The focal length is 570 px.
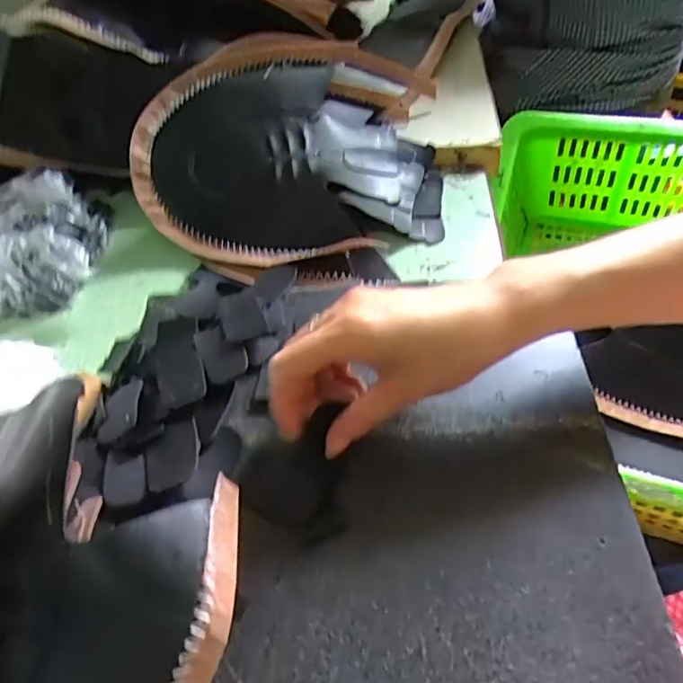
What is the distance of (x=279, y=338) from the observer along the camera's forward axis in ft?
1.254

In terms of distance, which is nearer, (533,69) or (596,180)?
(596,180)

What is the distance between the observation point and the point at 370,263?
0.445 meters

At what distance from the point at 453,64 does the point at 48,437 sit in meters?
0.582

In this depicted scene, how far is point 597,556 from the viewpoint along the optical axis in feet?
0.922

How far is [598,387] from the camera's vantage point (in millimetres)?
553

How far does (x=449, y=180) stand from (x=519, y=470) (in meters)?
0.306

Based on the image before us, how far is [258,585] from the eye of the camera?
28.3cm

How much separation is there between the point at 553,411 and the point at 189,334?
238 millimetres

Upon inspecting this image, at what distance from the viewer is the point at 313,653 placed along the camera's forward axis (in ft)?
0.859

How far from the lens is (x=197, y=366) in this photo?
363mm

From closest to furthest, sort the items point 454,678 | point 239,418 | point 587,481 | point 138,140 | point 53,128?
1. point 454,678
2. point 587,481
3. point 239,418
4. point 138,140
5. point 53,128

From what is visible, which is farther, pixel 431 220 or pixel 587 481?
pixel 431 220

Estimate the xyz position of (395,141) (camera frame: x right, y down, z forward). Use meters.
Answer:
(0.052, -0.190, 0.542)

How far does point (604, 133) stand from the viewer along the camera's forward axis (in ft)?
1.911

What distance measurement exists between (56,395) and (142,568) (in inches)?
3.48

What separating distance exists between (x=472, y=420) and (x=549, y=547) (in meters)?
0.082

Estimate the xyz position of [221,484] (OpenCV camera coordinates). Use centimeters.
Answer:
(-5.9, 7.0, 27.9)

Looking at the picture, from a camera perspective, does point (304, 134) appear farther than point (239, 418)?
Yes

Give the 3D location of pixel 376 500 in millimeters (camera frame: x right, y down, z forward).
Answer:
(19, 86, 308)

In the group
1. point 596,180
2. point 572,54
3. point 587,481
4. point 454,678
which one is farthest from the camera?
point 572,54

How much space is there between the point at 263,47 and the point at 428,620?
0.473 m

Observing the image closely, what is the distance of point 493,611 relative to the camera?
268 millimetres
